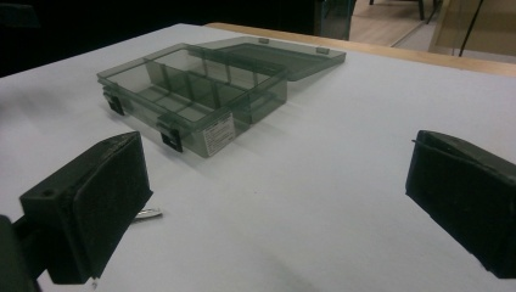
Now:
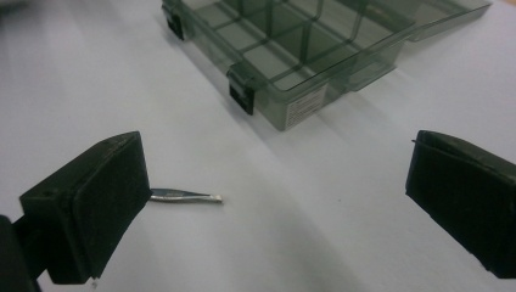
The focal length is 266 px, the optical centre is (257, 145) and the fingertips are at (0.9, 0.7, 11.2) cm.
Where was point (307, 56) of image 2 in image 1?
[220, 105]
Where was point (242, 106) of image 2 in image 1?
[174, 147]
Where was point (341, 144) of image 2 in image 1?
[254, 157]
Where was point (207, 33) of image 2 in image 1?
[139, 101]
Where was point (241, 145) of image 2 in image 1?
[175, 174]
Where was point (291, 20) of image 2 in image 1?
[207, 86]
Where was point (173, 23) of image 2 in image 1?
[113, 103]
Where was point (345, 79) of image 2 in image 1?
[246, 112]
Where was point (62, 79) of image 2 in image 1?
[16, 160]
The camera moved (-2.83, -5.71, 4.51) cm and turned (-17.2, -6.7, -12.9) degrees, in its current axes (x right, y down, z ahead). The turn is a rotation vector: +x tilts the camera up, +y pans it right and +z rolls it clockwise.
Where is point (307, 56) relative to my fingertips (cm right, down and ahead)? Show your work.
Same point in image 1: (220, 105)
Lens distortion: small
With the camera's turn undone = (220, 105) rotated by (17.2, 6.7, 12.9) degrees = (270, 13)
Disparity in y = 13 - 56 = -43 px
Pixels from centre = 13 - 145 = -132 px
Depth = (focal length * move down - pixels from centre * move ahead) / disparity = (266 * (-5.71) - (-132) * 4.51) / (-43) = (-1518.86 - (-595.32)) / (-43) = -923.54 / (-43) = 21.5 cm
Right of the camera = (x - centre x) * depth / focal length = (307 - 257) * 21.5 / 266 = 4.0 cm
Down from the camera = (y - centre y) * depth / focal length = (56 - 145) * 21.5 / 266 = -7.2 cm
Offset = (right, down, depth) - fingertips = (4.0, -7.2, 21.5) - (0.9, 0.7, 11.2) = (3.1, -7.9, 10.3) cm
Between the fingers? no
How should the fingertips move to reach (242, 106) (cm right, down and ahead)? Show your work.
Same point in image 1: (174, 147)
Lens distortion: small
With the camera's turn undone = (174, 147) rotated by (17.2, 6.7, 12.9) degrees = (214, 51)
Disparity in y = 51 - 106 = -55 px
Pixels from centre = 51 - 145 = -94 px
Depth = (focal length * move down - pixels from centre * move ahead) / disparity = (266 * (-5.71) - (-94) * 4.51) / (-55) = (-1518.86 - (-423.94)) / (-55) = -1094.92 / (-55) = 19.9 cm
Right of the camera = (x - centre x) * depth / focal length = (242 - 257) * 19.9 / 266 = -1.1 cm
Down from the camera = (y - centre y) * depth / focal length = (106 - 145) * 19.9 / 266 = -2.9 cm
Offset = (right, down, depth) - fingertips = (-1.1, -2.9, 19.9) - (0.9, 0.7, 11.2) = (-2.0, -3.6, 8.7) cm
Between the fingers? no
